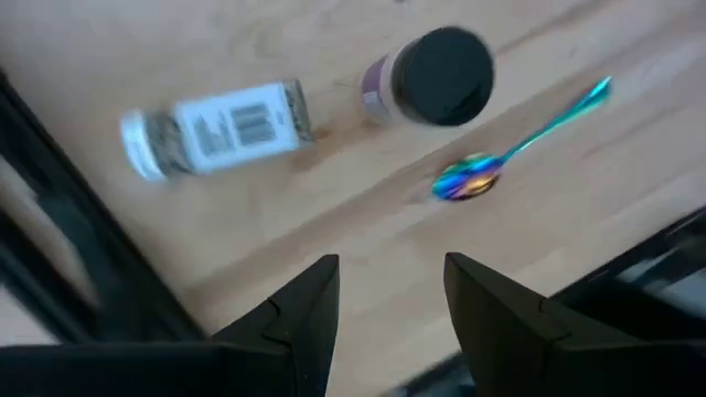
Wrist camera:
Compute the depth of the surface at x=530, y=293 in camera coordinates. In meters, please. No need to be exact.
0.08 m
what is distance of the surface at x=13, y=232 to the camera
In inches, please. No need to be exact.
9 in
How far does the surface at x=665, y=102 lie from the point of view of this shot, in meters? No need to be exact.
0.30 m
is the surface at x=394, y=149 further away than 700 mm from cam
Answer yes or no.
no
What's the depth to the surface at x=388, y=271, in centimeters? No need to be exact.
30 cm
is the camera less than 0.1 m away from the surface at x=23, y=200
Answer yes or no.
no
